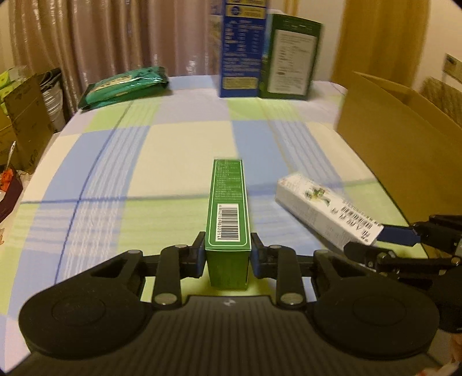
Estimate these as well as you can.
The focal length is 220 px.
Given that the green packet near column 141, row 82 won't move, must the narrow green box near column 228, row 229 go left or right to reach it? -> Left.
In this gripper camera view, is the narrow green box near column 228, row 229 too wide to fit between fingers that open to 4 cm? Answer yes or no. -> No.
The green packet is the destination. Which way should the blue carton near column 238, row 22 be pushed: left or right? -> Left.
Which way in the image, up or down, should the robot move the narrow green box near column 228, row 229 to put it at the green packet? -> Up.
